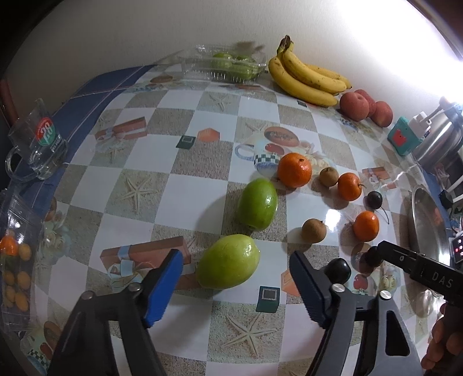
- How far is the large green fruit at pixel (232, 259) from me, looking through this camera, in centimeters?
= 12.4
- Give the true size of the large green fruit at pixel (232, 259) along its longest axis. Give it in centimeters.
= 5.3
